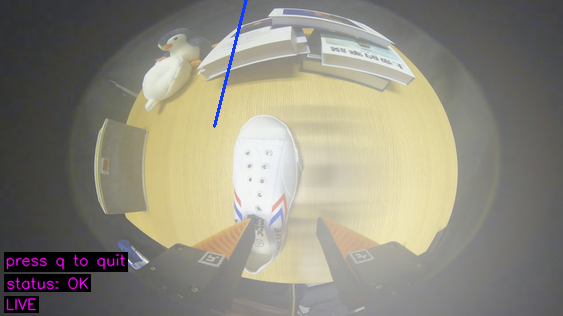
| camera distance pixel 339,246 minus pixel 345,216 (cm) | -10.6 |
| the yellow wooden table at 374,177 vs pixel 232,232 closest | pixel 232,232 |
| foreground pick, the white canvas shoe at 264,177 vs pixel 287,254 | white canvas shoe at 264,177 |
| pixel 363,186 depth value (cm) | 19.0 |
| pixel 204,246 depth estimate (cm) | 8.1 |
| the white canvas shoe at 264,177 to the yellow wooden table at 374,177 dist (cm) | 16.3 |
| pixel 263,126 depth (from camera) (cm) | 18.1 |
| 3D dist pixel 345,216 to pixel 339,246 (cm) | 12.2 |
